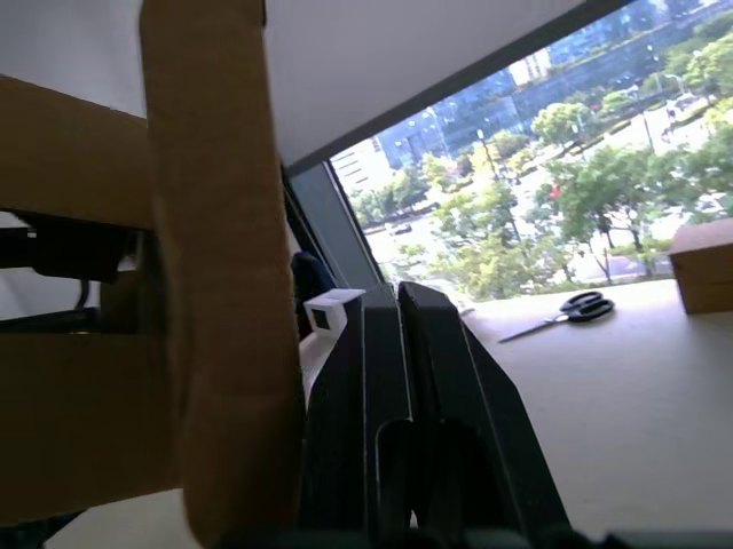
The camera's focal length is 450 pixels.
real distance the surface at (x=244, y=424) to the surface at (x=81, y=143)	0.096 m
the surface at (x=81, y=143) z-depth	0.120 m
estimated depth of the surface at (x=487, y=381)	0.066 m
direct distance the surface at (x=565, y=308)–the surface at (x=487, y=381)	0.598 m
